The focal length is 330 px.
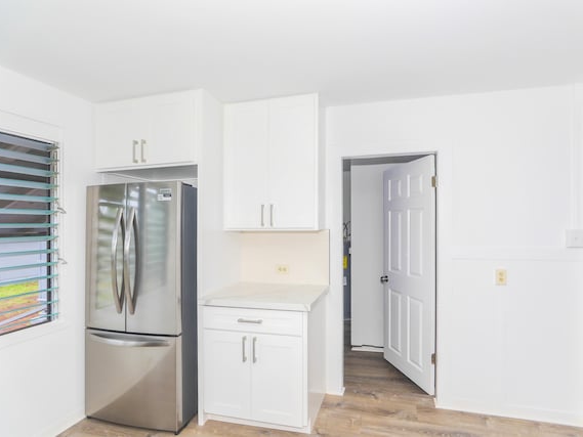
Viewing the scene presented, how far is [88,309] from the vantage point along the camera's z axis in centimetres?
244

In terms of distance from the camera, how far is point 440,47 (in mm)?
1740

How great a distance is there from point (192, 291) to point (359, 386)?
5.33 ft

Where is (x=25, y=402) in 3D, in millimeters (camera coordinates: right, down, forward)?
(-1620, 1124, 2092)

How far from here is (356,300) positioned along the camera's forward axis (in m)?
3.67

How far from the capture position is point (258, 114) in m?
2.52

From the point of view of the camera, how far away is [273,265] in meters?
2.86

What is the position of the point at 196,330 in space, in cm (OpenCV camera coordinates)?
(-68, 80, 240)

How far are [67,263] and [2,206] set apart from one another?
0.52 meters

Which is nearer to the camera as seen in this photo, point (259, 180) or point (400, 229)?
point (259, 180)

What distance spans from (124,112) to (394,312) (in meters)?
2.83

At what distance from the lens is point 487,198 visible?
2.34 m

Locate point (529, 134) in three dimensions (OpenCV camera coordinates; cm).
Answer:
(166, -59, 227)

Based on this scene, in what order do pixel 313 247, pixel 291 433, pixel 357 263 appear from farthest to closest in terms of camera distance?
pixel 357 263 > pixel 313 247 > pixel 291 433

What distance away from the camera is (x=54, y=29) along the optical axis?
1.63 meters

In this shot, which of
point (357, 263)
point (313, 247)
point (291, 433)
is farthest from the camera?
point (357, 263)

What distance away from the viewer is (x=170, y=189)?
2.23m

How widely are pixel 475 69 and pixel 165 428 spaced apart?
3.03 metres

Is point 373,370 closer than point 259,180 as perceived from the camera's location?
No

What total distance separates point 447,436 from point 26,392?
104 inches

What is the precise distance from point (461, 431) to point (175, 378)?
6.30 feet

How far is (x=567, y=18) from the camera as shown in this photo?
1.47 metres
